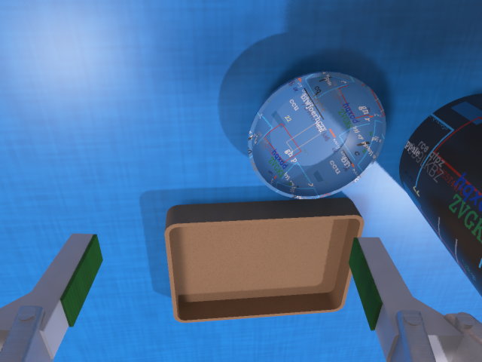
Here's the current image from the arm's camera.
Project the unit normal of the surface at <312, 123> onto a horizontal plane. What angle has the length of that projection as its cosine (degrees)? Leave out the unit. 90
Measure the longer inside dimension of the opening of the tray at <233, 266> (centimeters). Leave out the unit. 14
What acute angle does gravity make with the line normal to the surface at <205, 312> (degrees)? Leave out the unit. 90
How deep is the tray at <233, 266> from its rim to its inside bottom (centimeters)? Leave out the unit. 2
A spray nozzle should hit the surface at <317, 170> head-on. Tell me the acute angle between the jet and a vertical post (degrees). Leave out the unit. 32
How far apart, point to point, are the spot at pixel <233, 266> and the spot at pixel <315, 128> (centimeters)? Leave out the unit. 14
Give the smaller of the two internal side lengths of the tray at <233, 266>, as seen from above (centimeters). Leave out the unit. 10
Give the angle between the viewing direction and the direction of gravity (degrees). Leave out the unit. 33
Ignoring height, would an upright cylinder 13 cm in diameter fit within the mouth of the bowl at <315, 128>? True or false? False.
